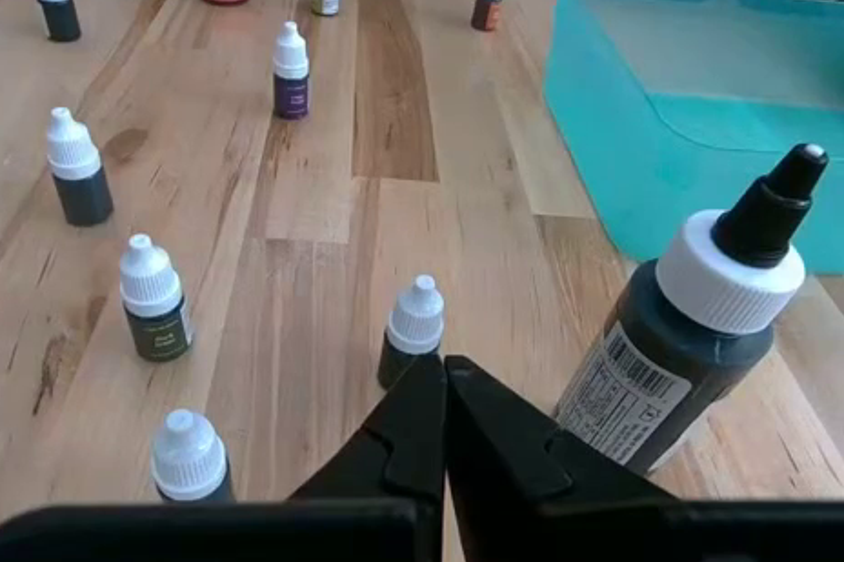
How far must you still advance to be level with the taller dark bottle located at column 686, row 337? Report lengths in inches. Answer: 0.9 inches.
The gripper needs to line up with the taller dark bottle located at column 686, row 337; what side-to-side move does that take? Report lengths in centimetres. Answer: 5.6 centimetres right.
